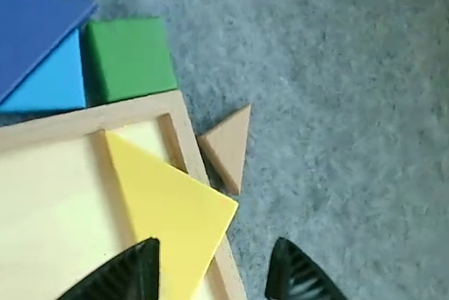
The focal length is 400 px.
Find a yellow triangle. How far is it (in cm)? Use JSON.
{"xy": [162, 206], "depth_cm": 16.7}
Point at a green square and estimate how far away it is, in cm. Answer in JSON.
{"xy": [130, 60], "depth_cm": 17.7}
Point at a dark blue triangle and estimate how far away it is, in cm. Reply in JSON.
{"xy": [22, 25], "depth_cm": 15.9}
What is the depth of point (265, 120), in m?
0.214
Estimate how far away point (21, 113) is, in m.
0.164
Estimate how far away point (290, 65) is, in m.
0.225
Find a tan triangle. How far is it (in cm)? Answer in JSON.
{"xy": [230, 144], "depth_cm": 19.2}
